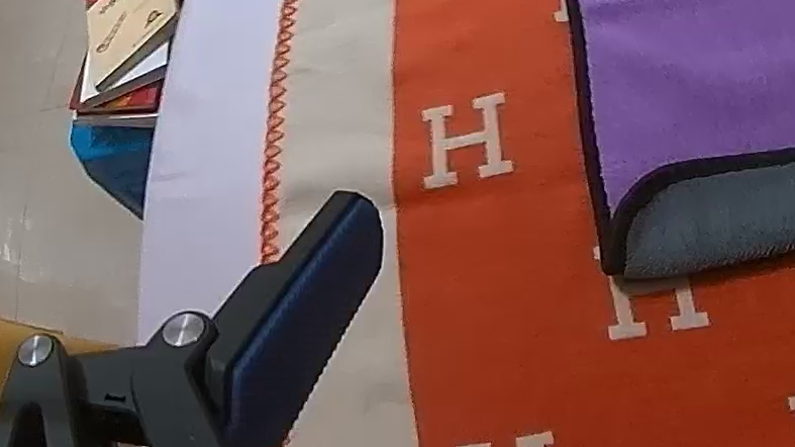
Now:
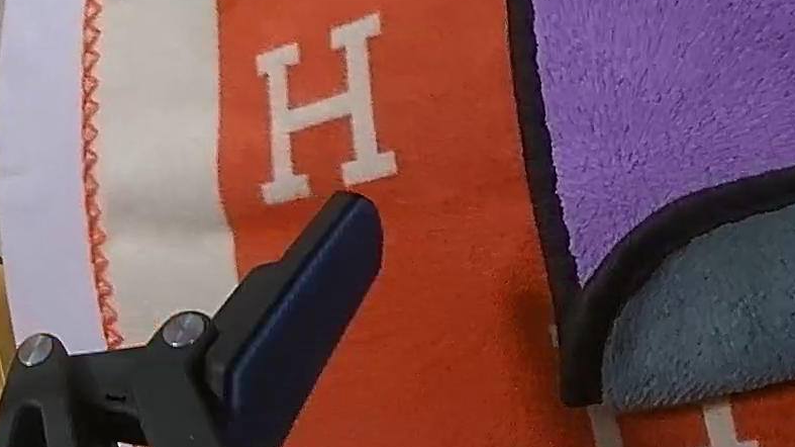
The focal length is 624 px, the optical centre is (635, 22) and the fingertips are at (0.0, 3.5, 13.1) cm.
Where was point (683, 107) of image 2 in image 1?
[663, 135]
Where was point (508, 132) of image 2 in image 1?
[575, 150]
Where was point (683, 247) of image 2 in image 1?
[661, 191]
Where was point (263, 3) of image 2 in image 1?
[426, 83]
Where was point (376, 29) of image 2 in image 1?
[502, 100]
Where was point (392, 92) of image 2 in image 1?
[511, 131]
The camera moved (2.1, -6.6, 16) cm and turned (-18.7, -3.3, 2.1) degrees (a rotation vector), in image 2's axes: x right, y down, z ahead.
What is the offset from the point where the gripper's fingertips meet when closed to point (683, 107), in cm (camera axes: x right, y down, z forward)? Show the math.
In image 1: (663, 135)
Lens distortion: small
With the camera's turn undone = (663, 135) rotated by (18.7, 3.3, -2.1) degrees = (700, -72)
Parallax in y = -72 − 107 = -179 px
Pixels from centre = -72 − 22 = -94 px
Depth = (focal length × move down − pixels from centre × move ahead) ÷ parallax = (624 × (-6.6) − (-94) × 16) ÷ (-179) = (-4118.4 − (-1504)) ÷ (-179) = -2614.4 ÷ (-179) = 14.6 cm
Right of the camera = (x − centre x) × depth ÷ focal length = (683 − 635) × 14.6 ÷ 624 = 1.1 cm
Down from the camera = (y − centre y) × depth ÷ focal length = (107 − 22) × 14.6 ÷ 624 = 2.0 cm
From the fingertips = (right, down, depth) − fingertips = (1.1, 2.0, 14.6) − (0.0, 3.5, 13.1) = (1.1, -1.5, 1.5) cm
Would closing now pinch that exact spot? no
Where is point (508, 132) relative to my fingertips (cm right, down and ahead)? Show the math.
In image 1: (575, 150)
Lens distortion: small
With the camera's turn undone = (575, 150) rotated by (18.7, 3.3, -2.1) degrees = (613, -54)
Parallax in y = -54 − 132 = -186 px
Pixels from centre = -54 − 22 = -76 px
Depth = (focal length × move down − pixels from centre × move ahead) ÷ parallax = (624 × (-6.6) − (-76) × 16) ÷ (-186) = (-4118.4 − (-1216)) ÷ (-186) = -2902.4 ÷ (-186) = 15.6 cm
Right of the camera = (x − centre x) × depth ÷ focal length = (508 − 635) × 15.6 ÷ 624 = -3.2 cm
Down from the camera = (y − centre y) × depth ÷ focal length = (132 − 22) × 15.6 ÷ 624 = 2.8 cm
From the fingertips = (right, down, depth) − fingertips = (-3.2, 2.8, 15.6) − (0.0, 3.5, 13.1) = (-3.2, -0.7, 2.5) cm
Would closing now pinch that exact spot? no
